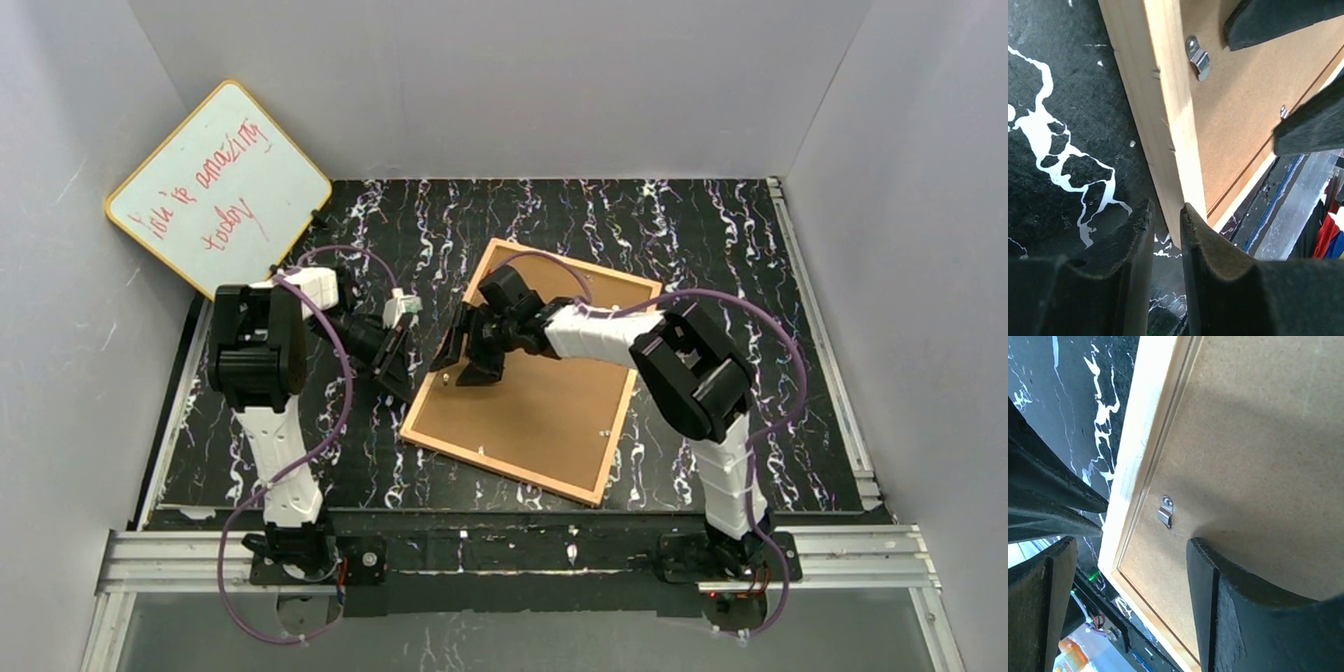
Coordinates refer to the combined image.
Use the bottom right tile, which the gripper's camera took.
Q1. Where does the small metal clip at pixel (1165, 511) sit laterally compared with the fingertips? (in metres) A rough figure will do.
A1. right by 0.02 meters

